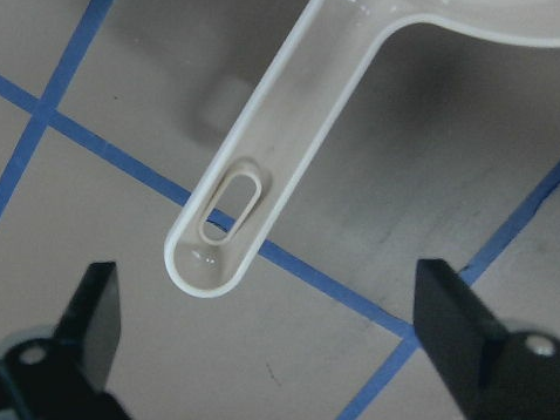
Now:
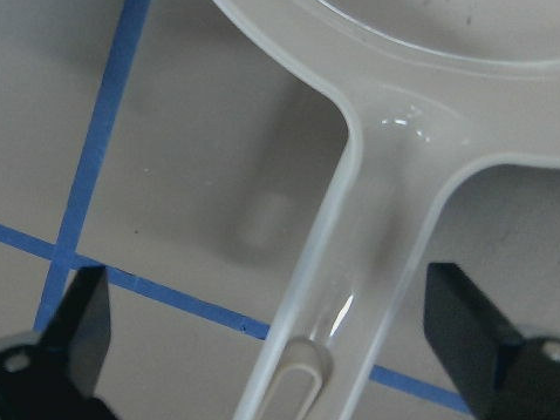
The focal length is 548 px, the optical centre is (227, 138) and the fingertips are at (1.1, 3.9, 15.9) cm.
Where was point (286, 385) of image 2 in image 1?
[233, 190]
